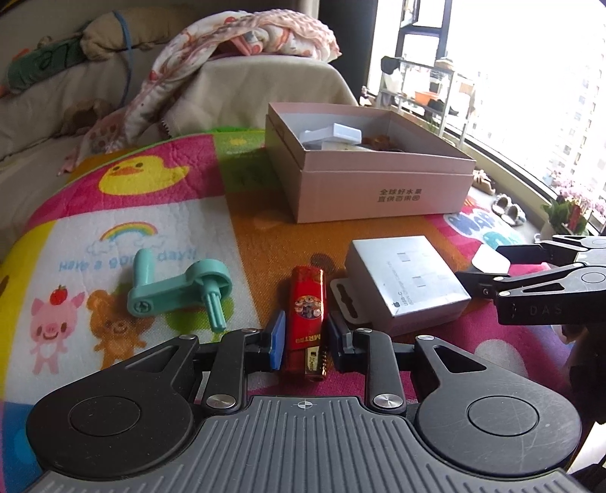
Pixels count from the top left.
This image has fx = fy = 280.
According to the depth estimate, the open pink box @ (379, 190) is 9.7 inches from the camera.
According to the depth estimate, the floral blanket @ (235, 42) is 15.5 inches from the camera.
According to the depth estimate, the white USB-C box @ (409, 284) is 6.6 inches from the camera.
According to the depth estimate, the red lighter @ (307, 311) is 5.8 inches from the camera.
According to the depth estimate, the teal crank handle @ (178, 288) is 6.1 inches from the camera.
